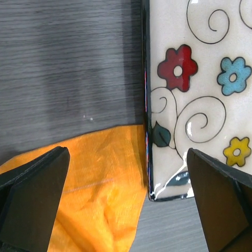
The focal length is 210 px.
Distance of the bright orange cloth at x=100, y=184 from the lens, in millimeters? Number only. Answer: 175
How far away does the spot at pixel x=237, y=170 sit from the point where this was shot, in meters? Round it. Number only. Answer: 0.10
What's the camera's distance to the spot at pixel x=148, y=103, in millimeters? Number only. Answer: 166
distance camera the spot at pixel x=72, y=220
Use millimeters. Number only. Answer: 187
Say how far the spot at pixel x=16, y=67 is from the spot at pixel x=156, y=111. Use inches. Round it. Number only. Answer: 4
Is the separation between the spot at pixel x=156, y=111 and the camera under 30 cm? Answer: yes
